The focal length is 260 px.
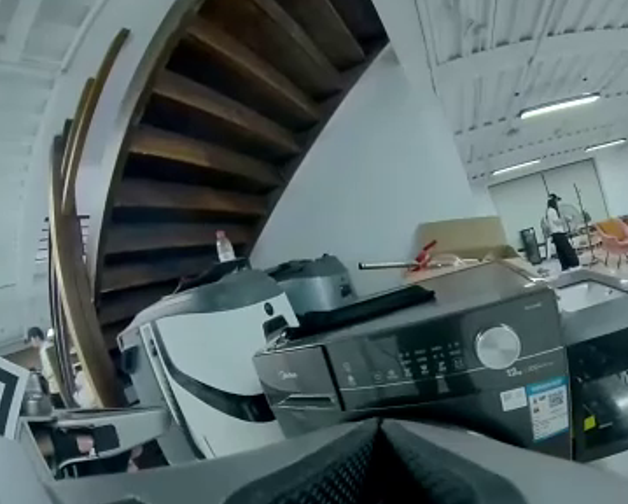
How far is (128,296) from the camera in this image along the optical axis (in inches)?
67.20

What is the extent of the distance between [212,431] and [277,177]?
6.128 ft

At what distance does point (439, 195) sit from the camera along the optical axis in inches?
73.28

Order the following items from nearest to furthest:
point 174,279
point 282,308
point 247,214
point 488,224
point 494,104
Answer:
1. point 282,308
2. point 488,224
3. point 174,279
4. point 247,214
5. point 494,104

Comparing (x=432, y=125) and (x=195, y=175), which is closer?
(x=195, y=175)

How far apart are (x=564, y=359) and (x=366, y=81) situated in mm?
2301

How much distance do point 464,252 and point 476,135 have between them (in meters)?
3.917

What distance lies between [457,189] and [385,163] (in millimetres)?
719

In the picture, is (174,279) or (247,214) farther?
(247,214)

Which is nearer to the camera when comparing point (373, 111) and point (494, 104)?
point (373, 111)

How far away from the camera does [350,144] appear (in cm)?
204.4

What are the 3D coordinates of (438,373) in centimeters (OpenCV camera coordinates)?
(19.3, 19.2, 35.9)

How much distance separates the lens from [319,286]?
159.7cm

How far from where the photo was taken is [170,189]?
158.5 cm

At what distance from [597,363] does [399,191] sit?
66.00 inches

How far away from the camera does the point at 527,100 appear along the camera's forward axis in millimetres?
3079

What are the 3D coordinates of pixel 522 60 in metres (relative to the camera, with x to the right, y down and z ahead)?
(2.023, -2.143, 1.993)

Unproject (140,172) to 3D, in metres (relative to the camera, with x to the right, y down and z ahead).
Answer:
(-0.958, -0.449, 1.393)

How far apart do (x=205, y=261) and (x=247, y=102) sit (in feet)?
3.998

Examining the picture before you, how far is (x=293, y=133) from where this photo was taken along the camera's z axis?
211.6 centimetres

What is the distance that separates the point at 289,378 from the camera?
524 mm

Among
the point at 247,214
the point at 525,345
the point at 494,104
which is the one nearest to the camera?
the point at 525,345

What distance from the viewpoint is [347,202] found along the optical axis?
2.074 m
